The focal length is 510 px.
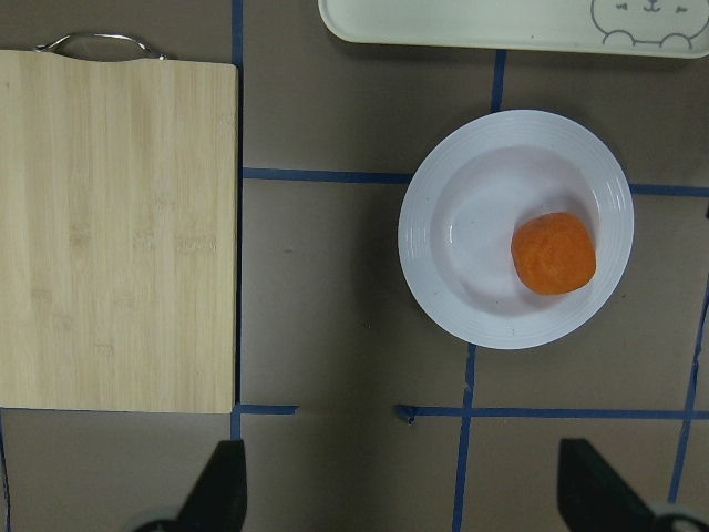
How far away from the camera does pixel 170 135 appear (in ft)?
1.523

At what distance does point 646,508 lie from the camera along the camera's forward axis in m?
0.110

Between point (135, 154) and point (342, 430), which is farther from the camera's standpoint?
point (342, 430)

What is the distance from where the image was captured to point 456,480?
0.554 metres

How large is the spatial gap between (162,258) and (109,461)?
225 millimetres

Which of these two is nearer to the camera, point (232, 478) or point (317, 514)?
point (232, 478)

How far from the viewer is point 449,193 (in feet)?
1.565

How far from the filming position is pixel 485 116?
0.455 metres

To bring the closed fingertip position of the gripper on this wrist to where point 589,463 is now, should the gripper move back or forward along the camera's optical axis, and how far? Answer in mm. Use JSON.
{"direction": "back", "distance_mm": 31}

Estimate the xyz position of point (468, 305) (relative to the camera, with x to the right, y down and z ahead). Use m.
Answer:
(0.107, 0.036, 0.495)

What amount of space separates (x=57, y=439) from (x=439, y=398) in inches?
15.47

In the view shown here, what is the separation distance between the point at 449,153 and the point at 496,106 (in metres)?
0.074

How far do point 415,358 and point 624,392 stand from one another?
229 mm

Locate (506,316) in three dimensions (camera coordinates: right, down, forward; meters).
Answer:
(0.145, 0.047, 0.501)

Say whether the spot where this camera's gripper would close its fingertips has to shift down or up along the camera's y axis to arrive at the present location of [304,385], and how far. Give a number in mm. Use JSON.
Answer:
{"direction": "down", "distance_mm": 62}

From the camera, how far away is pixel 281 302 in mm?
508

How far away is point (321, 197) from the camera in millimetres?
492

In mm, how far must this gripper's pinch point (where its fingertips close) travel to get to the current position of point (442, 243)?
347

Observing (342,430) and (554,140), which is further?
(342,430)

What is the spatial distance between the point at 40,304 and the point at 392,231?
0.342 m

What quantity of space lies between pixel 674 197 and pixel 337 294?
34.9 cm

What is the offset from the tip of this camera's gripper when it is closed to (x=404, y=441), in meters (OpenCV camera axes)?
(0.038, 0.126, 0.382)

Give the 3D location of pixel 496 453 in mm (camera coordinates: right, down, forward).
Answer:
(150, 199, 551)

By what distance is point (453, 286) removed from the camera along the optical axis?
1.620 feet

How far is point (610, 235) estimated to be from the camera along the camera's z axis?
48.7 centimetres

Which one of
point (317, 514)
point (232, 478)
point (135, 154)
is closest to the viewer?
point (232, 478)

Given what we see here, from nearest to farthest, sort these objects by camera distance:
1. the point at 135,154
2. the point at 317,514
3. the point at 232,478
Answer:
1. the point at 232,478
2. the point at 135,154
3. the point at 317,514
